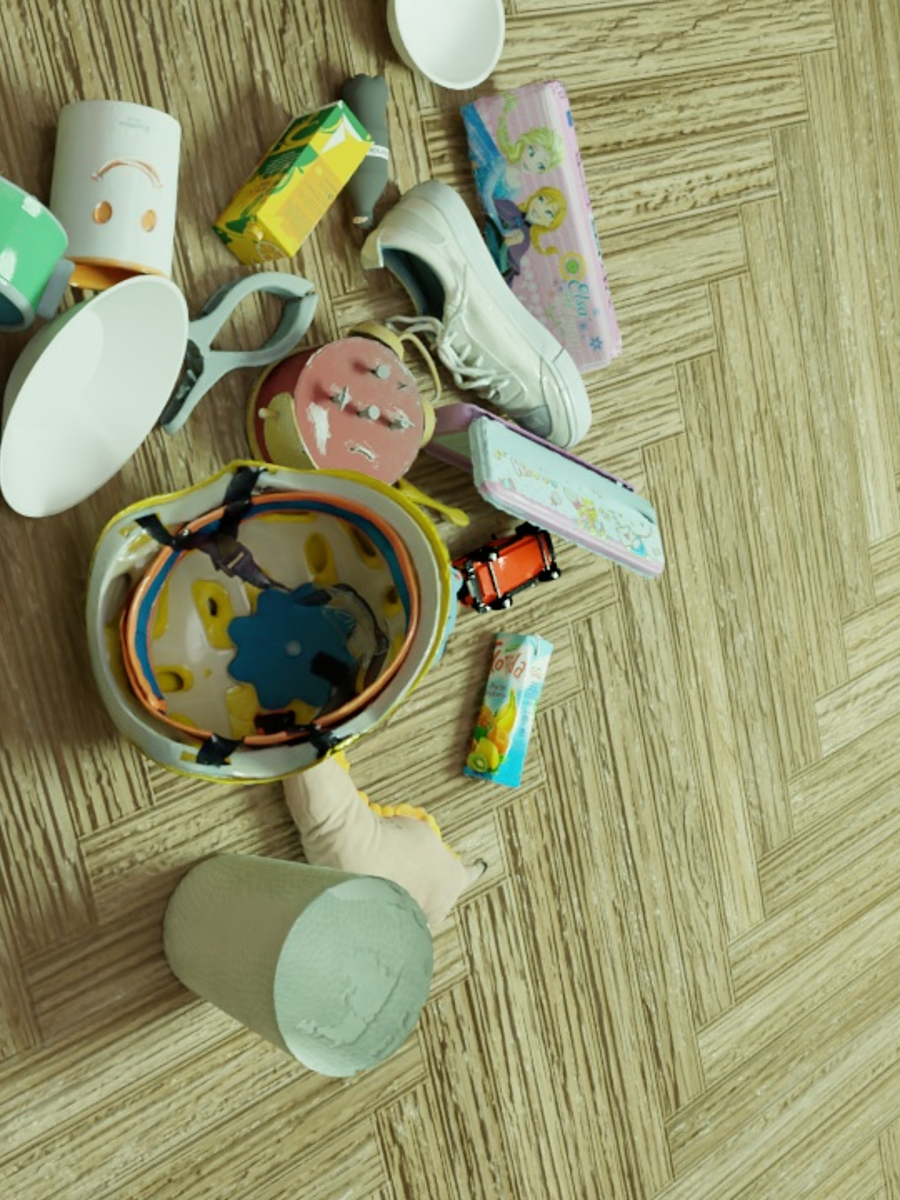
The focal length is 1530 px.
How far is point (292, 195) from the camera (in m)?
1.072
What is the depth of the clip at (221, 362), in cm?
108.8
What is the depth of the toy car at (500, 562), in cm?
124.4
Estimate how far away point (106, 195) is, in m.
0.955
